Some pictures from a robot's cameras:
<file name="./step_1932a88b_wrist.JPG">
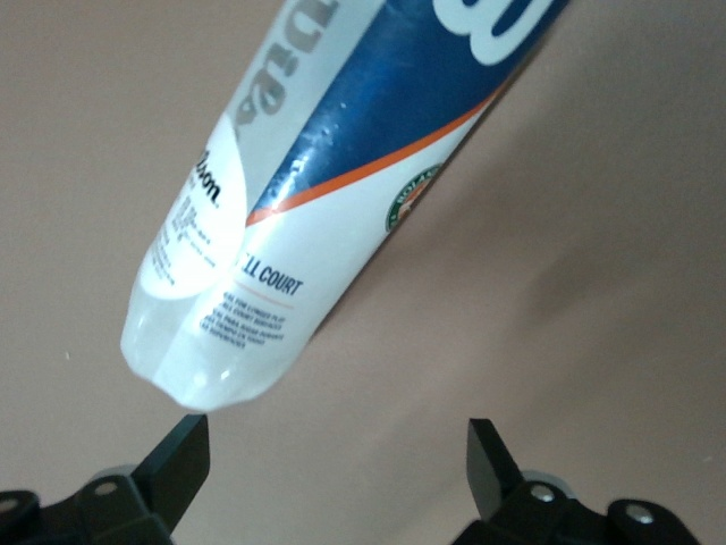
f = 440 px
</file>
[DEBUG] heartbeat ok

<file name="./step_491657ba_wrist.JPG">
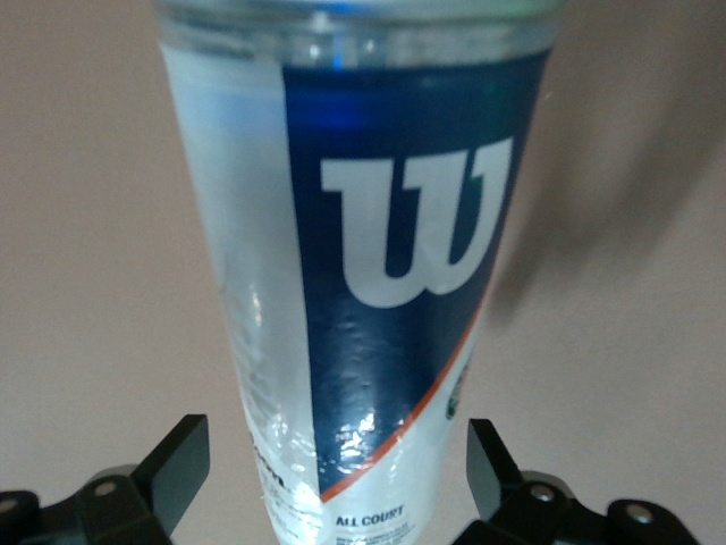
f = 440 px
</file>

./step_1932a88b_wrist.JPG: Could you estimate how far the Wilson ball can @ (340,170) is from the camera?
The camera is 13.4 centimeters from the Wilson ball can @ (340,170).
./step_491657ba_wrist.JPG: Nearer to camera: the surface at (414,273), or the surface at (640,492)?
That's the surface at (414,273).
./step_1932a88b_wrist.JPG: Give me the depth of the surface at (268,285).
About 14.8 centimeters.
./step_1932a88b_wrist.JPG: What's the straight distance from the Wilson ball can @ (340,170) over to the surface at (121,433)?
About 23.8 centimeters, straight-line.
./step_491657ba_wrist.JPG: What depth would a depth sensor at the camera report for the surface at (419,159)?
It's 7.6 centimeters away.
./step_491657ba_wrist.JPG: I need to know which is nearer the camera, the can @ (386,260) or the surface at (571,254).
Going with the can @ (386,260).
